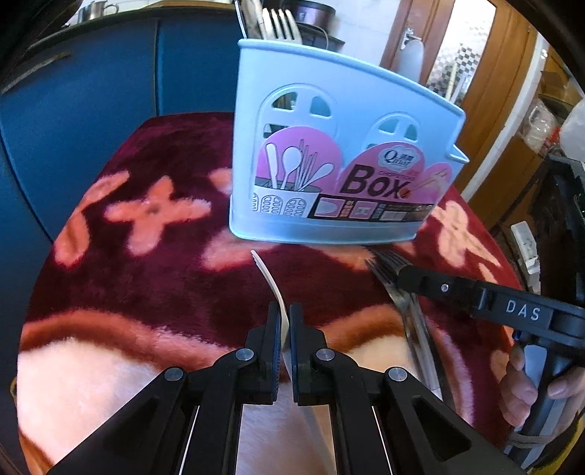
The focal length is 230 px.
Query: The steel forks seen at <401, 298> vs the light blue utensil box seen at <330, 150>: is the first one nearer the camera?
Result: No.
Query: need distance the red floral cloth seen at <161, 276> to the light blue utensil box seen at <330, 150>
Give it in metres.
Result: Around 0.134 metres.
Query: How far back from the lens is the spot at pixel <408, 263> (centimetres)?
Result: Around 17.9 centimetres.
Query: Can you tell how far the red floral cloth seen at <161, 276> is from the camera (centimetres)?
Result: Around 13.5 centimetres.
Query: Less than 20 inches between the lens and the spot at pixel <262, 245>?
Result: Yes.
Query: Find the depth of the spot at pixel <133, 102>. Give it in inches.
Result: Around 14.3 inches.
